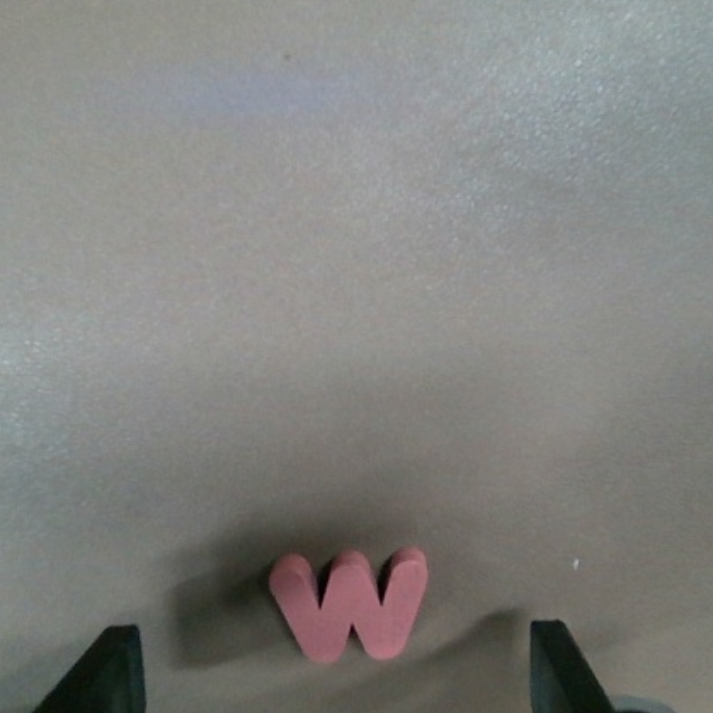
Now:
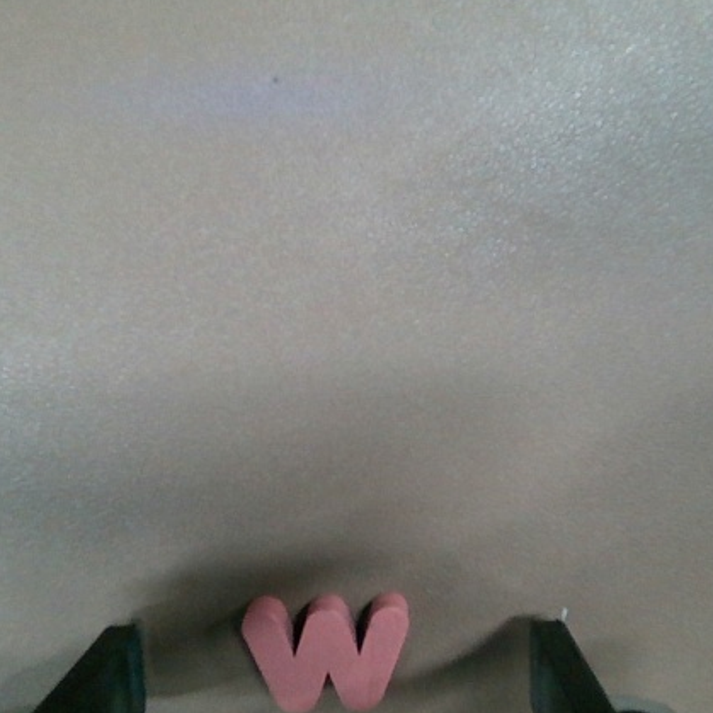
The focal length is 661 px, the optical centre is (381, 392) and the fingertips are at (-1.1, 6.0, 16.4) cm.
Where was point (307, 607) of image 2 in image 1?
[331, 562]
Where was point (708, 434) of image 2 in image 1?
[711, 388]
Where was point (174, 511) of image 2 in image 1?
[201, 474]
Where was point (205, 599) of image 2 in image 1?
[231, 560]
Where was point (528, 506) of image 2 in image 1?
[538, 464]
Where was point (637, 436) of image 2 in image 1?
[642, 392]
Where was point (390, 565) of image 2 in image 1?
[409, 522]
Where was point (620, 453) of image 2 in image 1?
[626, 409]
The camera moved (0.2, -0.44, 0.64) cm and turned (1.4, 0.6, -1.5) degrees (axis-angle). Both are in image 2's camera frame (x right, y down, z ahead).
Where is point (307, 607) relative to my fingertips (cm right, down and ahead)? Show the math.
Match in image 1: (331, 562)
Lens distortion: small
Corrected for the turn = (331, 562) rotated by (-1.4, -0.6, 1.5) degrees = (319, 578)
Disparity in y = 578 - 607 = -29 px
Pixels from centre = 578 - 392 = 186 px
Depth = (focal length × move down - pixels from centre × move ahead) / disparity = (661 × (-0.44) - 186 × 0.64) / (-29) = (-290.84 - 119.04) / (-29) = -409.88 / (-29) = 14.1 cm
Right of the camera = (x - centre x) × depth / focal length = (307 - 381) × 14.1 / 661 = -1.6 cm
Down from the camera = (y - centre y) × depth / focal length = (607 - 392) × 14.1 / 661 = 4.6 cm
From the fingertips = (right, down, depth) - fingertips = (-1.6, 4.6, 14.1) - (-1.1, 6.0, 16.4) = (-0.5, -1.4, -2.3) cm
Between the fingers? maybe
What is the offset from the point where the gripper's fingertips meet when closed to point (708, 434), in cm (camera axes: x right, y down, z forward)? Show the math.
Match in image 1: (711, 388)
Lens distortion: small
Corrected for the turn = (711, 388) rotated by (-1.4, -0.6, 1.5) degrees = (702, 413)
Disparity in y = 413 - 434 = -21 px
Pixels from centre = 413 - 392 = 21 px
Depth = (focal length × move down - pixels from centre × move ahead) / disparity = (661 × (-0.44) - 21 × 0.64) / (-21) = (-290.84 - 13.44) / (-21) = -304.28 / (-21) = 14.5 cm
Right of the camera = (x - centre x) × depth / focal length = (708 - 381) × 14.5 / 661 = 7.2 cm
Down from the camera = (y - centre y) × depth / focal length = (434 - 392) × 14.5 / 661 = 0.9 cm
From the fingertips = (right, down, depth) - fingertips = (7.2, 0.9, 14.5) - (-1.1, 6.0, 16.4) = (8.3, -5.1, -1.9) cm
Between the fingers? no
